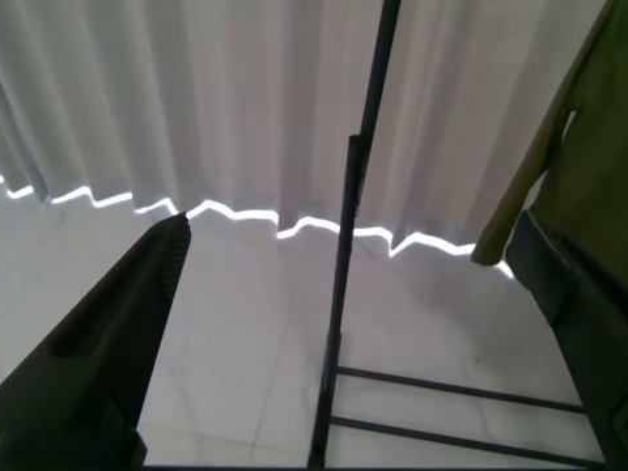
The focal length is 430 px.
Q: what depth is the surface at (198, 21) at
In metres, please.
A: 1.221 metres
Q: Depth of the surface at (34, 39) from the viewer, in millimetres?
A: 1264 millimetres
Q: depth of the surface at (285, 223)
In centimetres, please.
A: 160.6 centimetres
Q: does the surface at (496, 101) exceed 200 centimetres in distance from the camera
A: No
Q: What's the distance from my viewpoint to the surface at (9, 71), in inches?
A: 52.8 inches
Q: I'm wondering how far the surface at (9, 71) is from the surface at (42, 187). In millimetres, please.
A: 454 millimetres
